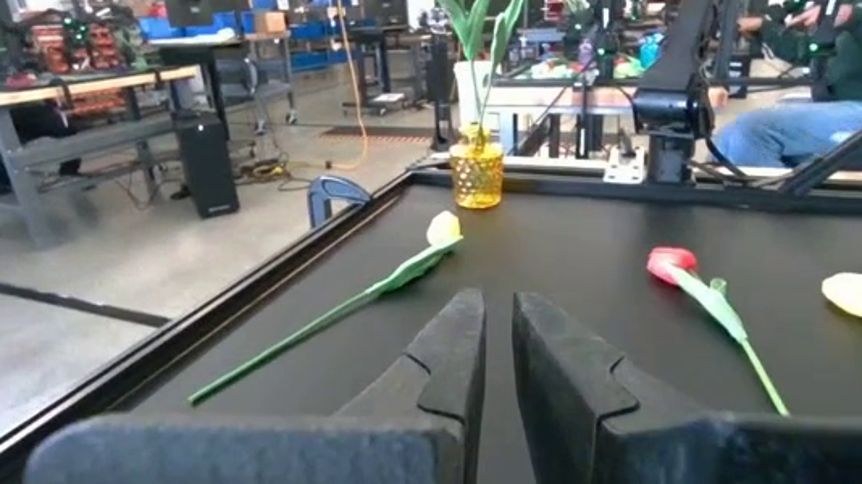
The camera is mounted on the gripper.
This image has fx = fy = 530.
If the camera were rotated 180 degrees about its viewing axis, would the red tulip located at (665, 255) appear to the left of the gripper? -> Yes
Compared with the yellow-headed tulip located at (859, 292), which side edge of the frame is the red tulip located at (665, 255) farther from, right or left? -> Right
